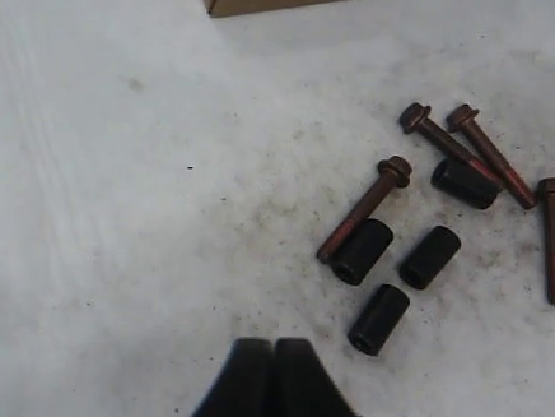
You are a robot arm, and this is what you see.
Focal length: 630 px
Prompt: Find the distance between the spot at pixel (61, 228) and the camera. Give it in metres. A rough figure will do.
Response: 0.30 m

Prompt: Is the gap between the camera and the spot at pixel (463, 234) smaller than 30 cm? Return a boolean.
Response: false

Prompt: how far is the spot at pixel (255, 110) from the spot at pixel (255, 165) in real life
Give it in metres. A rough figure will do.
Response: 0.03 m

